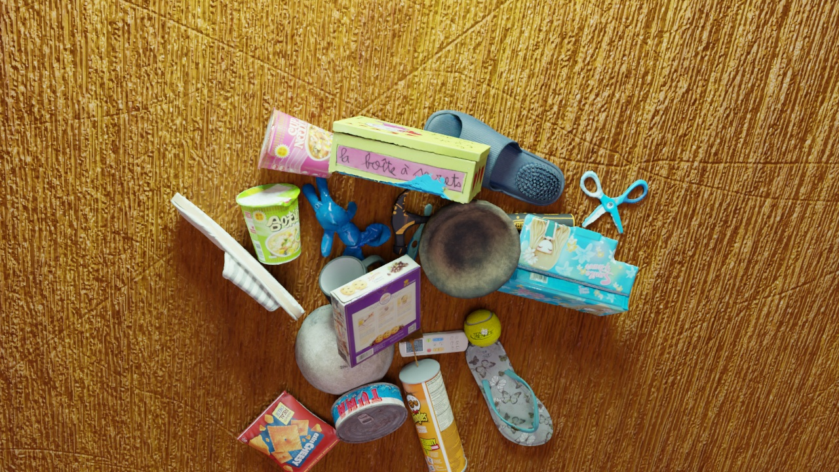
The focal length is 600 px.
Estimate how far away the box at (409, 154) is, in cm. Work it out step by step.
Edges: (332, 139), (483, 175)
True size ≈ 23.3 cm
Size in the image = √((483 - 332)² + (175 - 139)²) = 155 px
Distance from the camera = focal length · true size / size in the image = 600 · 23.3 / 155 = 90.2 cm
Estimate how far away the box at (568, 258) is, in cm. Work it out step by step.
Edges: (519, 240), (638, 271)
True size ≈ 20.9 cm
Size in the image = √((638 - 519)² + (271 - 240)²) = 123 px
Distance from the camera = focal length · true size / size in the image = 600 · 20.9 / 123 = 102.0 cm
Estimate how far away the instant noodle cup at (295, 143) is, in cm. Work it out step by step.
Edges: (263, 139), (331, 150)
True size ≈ 10.6 cm
Size in the image = √((331 - 263)² + (150 - 139)²) = 69 px
Distance from the camera = focal length · true size / size in the image = 600 · 10.6 / 69 = 92.2 cm
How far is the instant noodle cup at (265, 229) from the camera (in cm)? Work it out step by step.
Edges: (269, 183), (269, 265)
True size ≈ 13.0 cm
Size in the image = 265 - 183 = 82 px
Distance from the camera = focal length · true size / size in the image = 600 · 13.0 / 82 = 95.1 cm
